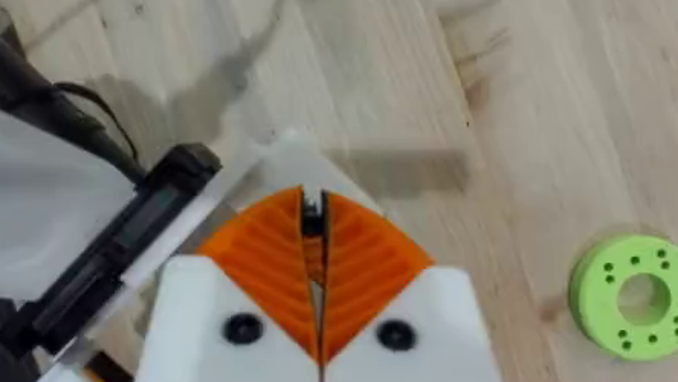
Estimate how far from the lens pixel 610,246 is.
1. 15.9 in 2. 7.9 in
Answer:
1
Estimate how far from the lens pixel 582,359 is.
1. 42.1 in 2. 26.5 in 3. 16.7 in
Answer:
3
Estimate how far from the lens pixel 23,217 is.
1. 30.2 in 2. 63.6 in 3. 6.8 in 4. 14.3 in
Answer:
3
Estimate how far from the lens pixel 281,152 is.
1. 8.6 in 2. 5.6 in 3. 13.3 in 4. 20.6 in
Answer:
1
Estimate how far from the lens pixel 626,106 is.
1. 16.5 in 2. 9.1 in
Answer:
1
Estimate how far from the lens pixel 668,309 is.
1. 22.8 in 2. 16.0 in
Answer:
2
